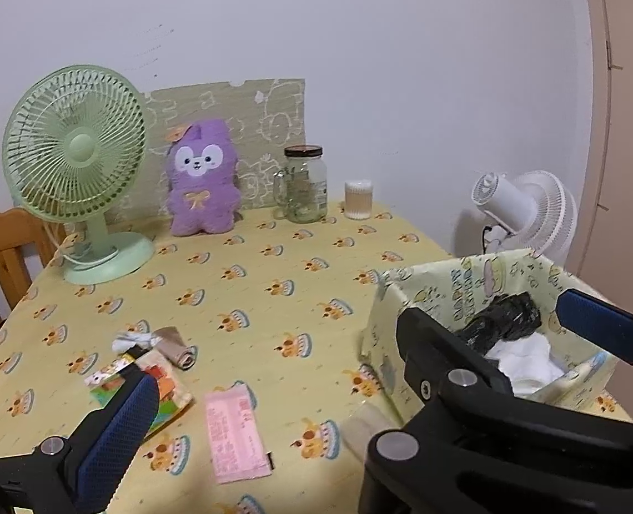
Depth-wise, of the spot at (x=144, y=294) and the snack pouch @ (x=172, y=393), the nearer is the snack pouch @ (x=172, y=393).
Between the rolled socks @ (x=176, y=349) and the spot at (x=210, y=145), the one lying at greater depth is the spot at (x=210, y=145).
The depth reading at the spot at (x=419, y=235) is 0.61 metres.
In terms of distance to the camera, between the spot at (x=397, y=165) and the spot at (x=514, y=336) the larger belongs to the spot at (x=397, y=165).
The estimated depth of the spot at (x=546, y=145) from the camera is 0.90 metres.
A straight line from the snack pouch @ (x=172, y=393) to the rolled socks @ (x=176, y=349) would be 0.06 metres long.
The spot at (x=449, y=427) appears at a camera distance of 0.06 metres.
